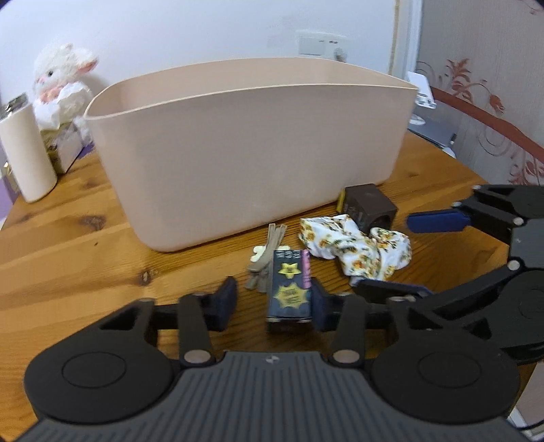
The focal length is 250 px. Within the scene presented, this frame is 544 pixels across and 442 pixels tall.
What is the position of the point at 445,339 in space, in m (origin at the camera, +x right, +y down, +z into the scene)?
(0.051, 0.036, 0.057)

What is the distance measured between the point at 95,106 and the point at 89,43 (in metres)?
0.441

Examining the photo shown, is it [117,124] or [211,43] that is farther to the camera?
[211,43]

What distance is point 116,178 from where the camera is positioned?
0.133 m

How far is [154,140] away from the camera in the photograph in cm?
11.9

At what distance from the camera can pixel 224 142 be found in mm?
139

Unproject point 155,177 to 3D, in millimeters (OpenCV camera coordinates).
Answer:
(-68, -25, 135)

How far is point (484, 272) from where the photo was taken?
17.4 centimetres

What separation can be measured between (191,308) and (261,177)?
10.5cm

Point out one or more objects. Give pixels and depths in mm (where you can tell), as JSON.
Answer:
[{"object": "brown block", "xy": [370, 207], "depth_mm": 191}, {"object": "floral fabric scrunchie", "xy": [357, 245], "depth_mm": 167}, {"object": "tall beige bin", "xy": [237, 153], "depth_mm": 148}, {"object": "beige hair clip", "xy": [268, 258]}, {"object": "wooden table", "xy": [68, 255], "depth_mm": 182}, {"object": "tissue box", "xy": [64, 149], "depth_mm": 296}]

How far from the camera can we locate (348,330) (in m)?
0.073

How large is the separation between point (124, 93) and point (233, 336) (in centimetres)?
27.5

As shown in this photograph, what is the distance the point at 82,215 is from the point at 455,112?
3.179 ft

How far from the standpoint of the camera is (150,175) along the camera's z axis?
133 millimetres

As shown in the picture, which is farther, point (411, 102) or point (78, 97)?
point (78, 97)

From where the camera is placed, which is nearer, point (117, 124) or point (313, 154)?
point (117, 124)

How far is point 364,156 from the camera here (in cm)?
20.6

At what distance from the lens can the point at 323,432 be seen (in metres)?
0.035
